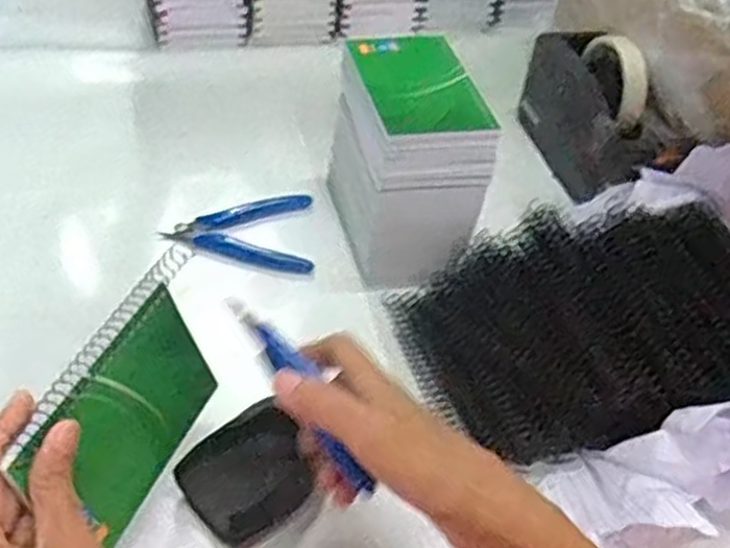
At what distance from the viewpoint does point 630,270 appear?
0.55 meters

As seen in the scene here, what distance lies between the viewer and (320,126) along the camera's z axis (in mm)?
752

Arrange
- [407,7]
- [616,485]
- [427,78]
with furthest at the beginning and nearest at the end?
[407,7] → [427,78] → [616,485]

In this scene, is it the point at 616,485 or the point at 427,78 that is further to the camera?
the point at 427,78

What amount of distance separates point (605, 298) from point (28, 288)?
0.40 metres

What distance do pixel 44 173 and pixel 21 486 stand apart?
0.37 meters

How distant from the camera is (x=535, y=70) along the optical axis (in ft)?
2.53

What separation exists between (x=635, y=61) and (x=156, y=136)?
41.6cm

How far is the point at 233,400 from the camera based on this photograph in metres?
0.54

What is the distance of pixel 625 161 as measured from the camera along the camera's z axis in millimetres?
665

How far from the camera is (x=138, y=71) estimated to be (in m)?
0.78

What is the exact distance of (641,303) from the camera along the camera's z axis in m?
0.53

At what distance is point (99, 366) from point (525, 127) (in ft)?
1.65

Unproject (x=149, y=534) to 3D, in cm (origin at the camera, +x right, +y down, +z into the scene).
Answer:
(-12.0, 14.5, 45.1)

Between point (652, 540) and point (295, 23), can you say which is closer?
point (652, 540)

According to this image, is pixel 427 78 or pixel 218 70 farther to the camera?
pixel 218 70

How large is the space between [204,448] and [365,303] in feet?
0.58

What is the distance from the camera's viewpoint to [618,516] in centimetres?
47.8

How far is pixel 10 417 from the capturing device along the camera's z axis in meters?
0.37

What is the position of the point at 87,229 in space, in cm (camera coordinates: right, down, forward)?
(-21.4, -3.5, 63.0)

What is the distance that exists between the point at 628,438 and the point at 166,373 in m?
0.28

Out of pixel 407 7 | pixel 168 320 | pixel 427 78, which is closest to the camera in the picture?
pixel 168 320

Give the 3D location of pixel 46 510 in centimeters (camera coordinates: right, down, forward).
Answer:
(-13.8, 10.3, 35.2)
